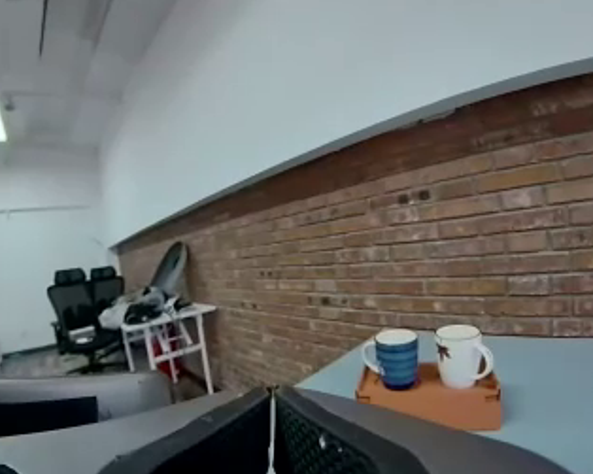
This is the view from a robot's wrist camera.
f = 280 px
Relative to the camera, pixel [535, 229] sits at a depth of 0.65 metres.
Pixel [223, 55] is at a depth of 1.32 metres.
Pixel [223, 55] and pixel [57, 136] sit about 3.63 metres from each other.
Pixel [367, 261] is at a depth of 1.03 metres.
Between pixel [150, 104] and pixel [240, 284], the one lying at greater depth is pixel [150, 104].
